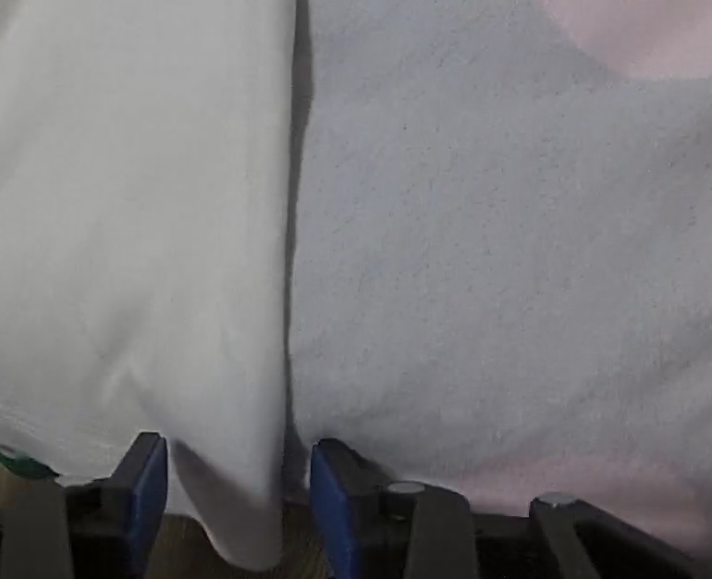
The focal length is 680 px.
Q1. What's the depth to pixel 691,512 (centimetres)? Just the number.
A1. 13.2

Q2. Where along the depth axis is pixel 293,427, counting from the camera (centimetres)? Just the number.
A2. 15.9

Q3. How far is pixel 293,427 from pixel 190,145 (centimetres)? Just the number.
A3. 7.3

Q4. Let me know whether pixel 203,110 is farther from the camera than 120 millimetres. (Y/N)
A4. Y

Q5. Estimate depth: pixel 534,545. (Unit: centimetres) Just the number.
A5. 8.7

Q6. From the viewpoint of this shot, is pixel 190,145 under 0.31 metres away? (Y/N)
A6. Y

